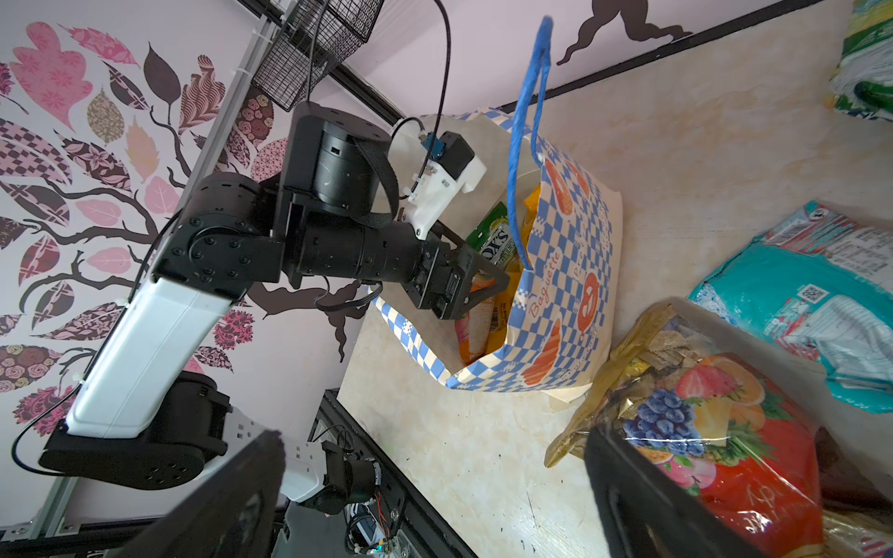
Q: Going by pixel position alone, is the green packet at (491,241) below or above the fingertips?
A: In the 2D image, the green packet at (491,241) is above the fingertips.
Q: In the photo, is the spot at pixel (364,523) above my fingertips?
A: No.
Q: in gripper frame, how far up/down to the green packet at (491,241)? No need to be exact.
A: Move 11 cm down.
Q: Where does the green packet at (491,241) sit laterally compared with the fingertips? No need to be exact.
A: 9 cm to the right, approximately.
